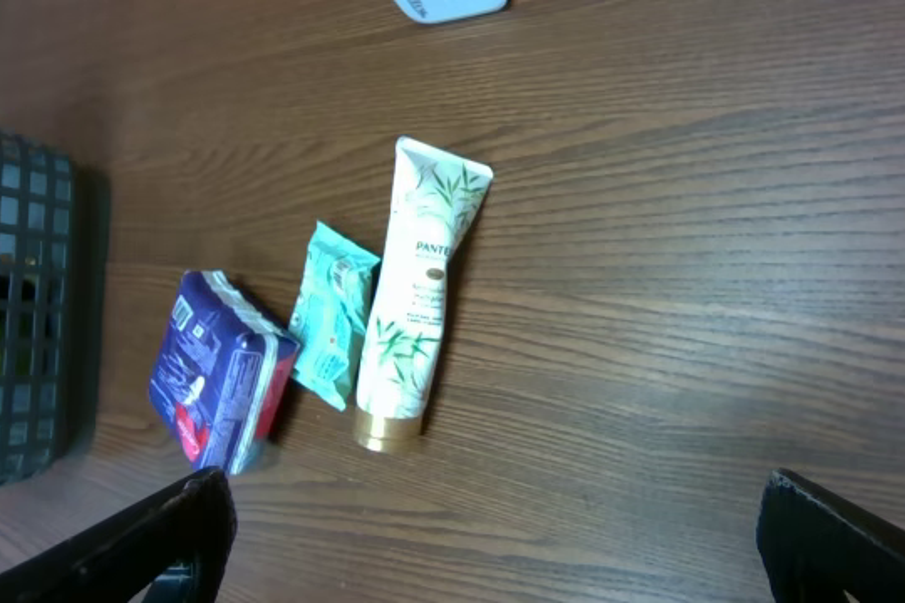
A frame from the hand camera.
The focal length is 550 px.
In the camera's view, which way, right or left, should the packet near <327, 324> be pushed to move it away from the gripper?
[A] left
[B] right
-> [A] left
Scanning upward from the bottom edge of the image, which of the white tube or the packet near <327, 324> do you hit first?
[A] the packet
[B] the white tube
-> [A] the packet
